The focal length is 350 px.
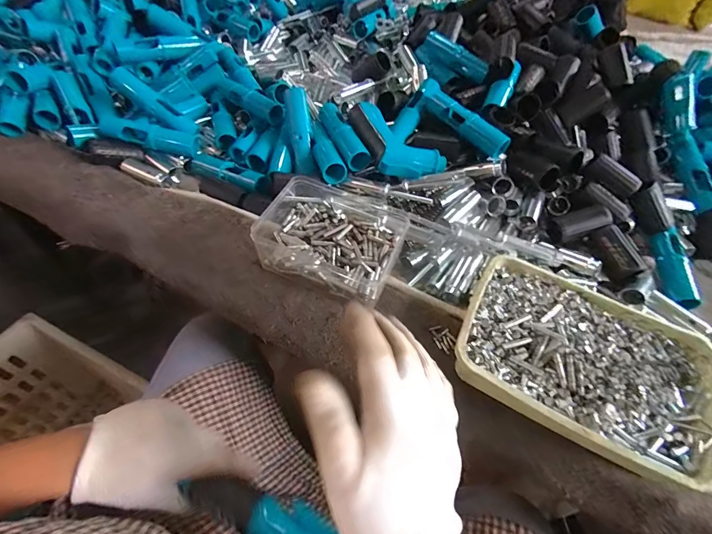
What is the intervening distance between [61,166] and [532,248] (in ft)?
1.995

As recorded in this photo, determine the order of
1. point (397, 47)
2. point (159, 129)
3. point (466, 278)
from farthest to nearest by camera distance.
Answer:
point (397, 47) > point (159, 129) > point (466, 278)

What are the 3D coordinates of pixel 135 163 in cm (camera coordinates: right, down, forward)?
(-30.7, -14.4, 48.7)

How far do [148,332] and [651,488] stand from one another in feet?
3.643

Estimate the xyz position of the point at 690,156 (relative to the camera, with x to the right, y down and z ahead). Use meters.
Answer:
(0.468, -0.153, 0.506)

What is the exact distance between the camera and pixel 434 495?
19.1cm

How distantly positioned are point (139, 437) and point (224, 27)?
756mm

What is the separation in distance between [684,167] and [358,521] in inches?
24.86

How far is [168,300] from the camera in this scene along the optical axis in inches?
40.51

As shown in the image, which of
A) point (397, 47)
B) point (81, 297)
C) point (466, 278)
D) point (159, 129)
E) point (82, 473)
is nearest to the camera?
point (82, 473)

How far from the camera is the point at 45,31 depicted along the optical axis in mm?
556

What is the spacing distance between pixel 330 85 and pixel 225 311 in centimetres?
41.1

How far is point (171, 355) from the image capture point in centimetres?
50.8

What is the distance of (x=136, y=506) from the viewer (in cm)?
27.1

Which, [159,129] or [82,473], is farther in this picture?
[159,129]

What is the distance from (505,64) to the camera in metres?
0.506

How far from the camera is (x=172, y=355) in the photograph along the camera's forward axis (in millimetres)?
509

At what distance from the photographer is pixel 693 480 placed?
9.89 inches

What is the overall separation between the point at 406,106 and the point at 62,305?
3.407 ft

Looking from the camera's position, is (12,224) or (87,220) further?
(12,224)

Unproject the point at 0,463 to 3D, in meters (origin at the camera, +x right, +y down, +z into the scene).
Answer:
(-0.271, 0.150, 0.259)

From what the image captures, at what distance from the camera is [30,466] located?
0.263 m

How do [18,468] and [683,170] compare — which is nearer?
[18,468]
